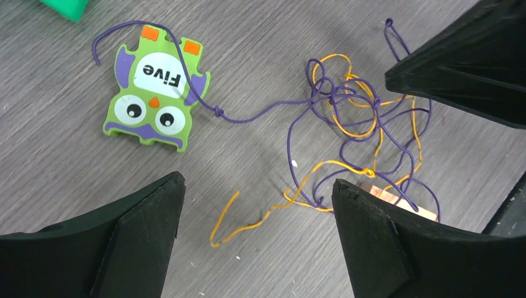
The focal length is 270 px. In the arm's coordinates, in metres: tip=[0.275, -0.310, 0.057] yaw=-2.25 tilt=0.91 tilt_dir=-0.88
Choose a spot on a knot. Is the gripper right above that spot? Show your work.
Knot: pixel (218, 111)
Going straight down, the gripper lands at: (241, 175)
Error right in the picture ≈ -0.018 m
Error up in the picture ≈ 0.045 m
Picture right, in the arm's axes = (cos(yaw), sin(yaw)) = (cos(-2.25), sin(-2.25)) = (-0.628, -0.778)
Picture up, in the arm's axes = (-sin(yaw), cos(yaw)) = (0.778, -0.628)
Move = error right × picture right + error up × picture up = -0.018 × (-0.628, -0.778) + 0.045 × (0.778, -0.628) = (0.046, -0.014) m
Goal = tip + move = (0.275, -0.310) + (0.046, -0.014) = (0.321, -0.324) m
Length of the move = √(0.046² + (-0.014)²) = 0.048 m
Lined up (within 0.02 m)? 0.048 ≥ 0.02, so no
